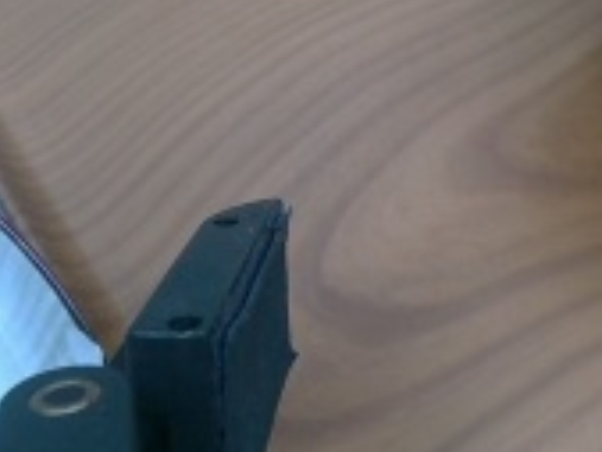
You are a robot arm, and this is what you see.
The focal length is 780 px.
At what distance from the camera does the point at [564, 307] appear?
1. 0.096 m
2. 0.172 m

2

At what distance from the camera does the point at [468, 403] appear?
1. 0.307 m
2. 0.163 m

2

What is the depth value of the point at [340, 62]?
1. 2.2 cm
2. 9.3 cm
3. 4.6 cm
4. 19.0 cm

4

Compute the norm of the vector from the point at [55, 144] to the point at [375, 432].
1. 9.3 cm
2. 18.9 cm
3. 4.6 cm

1

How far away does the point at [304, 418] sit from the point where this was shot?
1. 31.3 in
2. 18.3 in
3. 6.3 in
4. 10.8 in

3

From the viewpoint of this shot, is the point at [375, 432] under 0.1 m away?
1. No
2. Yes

1

